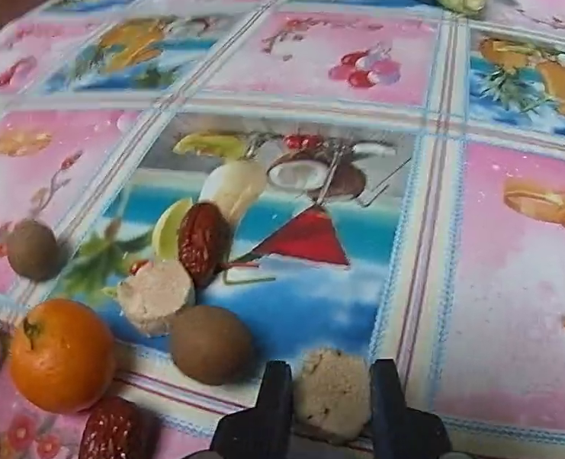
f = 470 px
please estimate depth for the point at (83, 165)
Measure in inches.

Depth: 8.7 in.

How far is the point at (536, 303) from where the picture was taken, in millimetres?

Roughly 137 mm.

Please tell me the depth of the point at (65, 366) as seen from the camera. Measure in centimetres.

11.5 cm.

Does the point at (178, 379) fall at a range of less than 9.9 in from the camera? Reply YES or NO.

YES

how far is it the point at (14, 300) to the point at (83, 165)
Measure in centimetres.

roughly 8.0 cm

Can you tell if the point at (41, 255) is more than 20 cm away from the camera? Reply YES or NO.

NO

